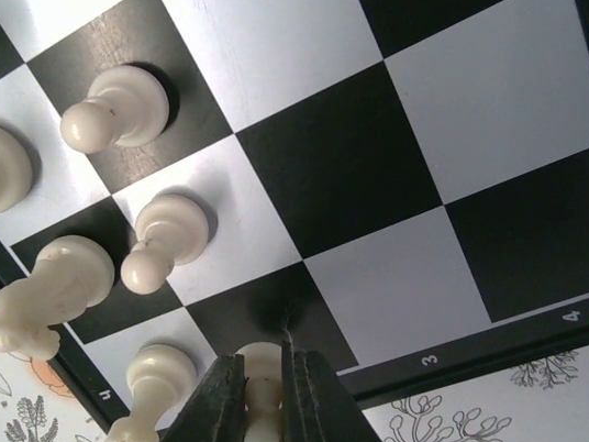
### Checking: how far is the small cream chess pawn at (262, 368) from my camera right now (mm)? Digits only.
97

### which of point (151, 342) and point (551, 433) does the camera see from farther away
point (551, 433)

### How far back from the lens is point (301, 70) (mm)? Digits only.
89

